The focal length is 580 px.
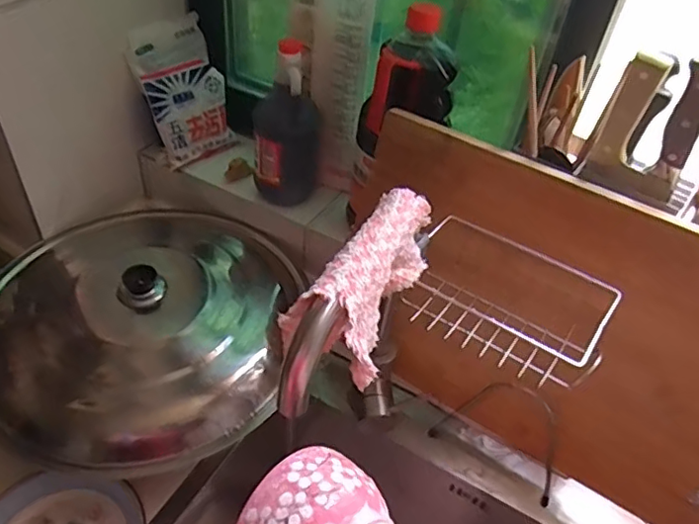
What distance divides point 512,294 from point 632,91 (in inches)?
8.49

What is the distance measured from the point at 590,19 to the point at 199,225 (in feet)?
1.817

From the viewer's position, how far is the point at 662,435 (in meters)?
0.595

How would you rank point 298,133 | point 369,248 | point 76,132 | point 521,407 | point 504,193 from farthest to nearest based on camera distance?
point 76,132
point 298,133
point 521,407
point 504,193
point 369,248

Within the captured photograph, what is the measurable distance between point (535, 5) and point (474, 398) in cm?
51.5

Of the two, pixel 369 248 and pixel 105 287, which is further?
pixel 105 287

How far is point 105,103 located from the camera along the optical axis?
0.811 meters

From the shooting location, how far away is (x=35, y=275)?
2.429 ft

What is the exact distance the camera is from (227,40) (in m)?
0.888

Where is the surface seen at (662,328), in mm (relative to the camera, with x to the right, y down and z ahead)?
(288, 61, 545)

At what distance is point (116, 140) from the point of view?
86.0 cm

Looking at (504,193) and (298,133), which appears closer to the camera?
(504,193)

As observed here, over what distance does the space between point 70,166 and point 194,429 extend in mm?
469

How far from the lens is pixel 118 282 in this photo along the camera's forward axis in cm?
67.9

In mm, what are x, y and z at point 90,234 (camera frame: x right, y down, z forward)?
(-358, -38, 789)

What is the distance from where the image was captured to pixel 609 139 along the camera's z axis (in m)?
0.558

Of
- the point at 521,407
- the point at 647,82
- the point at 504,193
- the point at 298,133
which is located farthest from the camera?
the point at 298,133

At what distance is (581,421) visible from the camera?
63.9cm

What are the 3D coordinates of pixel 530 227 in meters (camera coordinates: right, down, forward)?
(0.181, -0.034, 0.588)

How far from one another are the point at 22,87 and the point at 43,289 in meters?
0.257

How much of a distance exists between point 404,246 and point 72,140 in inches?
22.71

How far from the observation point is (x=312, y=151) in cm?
75.6
